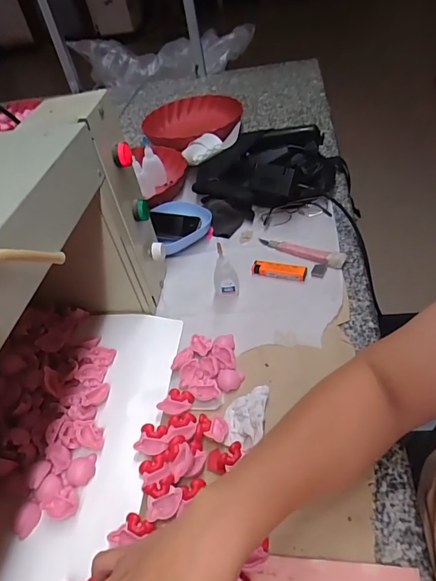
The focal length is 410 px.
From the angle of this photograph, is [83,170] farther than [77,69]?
No

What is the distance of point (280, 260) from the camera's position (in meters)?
0.619

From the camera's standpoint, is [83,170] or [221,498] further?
[83,170]

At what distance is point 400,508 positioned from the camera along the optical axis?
1.206 feet

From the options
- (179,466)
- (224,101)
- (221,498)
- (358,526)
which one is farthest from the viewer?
(224,101)

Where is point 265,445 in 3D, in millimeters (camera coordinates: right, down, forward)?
(37, 123, 321)

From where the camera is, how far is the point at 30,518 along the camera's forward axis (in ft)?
1.287

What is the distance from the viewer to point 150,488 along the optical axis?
15.23 inches

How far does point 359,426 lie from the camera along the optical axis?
0.329 m

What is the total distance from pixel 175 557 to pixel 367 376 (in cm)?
20.3

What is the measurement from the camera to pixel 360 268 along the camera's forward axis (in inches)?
23.10

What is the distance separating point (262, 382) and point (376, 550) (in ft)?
0.631

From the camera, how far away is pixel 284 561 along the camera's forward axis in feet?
1.148

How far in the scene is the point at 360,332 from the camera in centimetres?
50.9

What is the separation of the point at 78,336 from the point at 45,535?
0.243 meters

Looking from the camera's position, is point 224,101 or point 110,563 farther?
point 224,101

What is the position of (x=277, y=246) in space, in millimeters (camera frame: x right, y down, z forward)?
(94, -70, 645)

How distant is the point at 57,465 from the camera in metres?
0.418

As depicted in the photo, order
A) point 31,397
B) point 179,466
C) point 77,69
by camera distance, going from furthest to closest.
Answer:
point 77,69 → point 31,397 → point 179,466

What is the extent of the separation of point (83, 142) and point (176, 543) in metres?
0.363

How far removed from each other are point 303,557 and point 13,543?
268 mm

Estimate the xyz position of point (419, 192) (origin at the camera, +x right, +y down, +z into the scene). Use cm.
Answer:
(90.5, -44.3, 182.6)

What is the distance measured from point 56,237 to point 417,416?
34.3cm
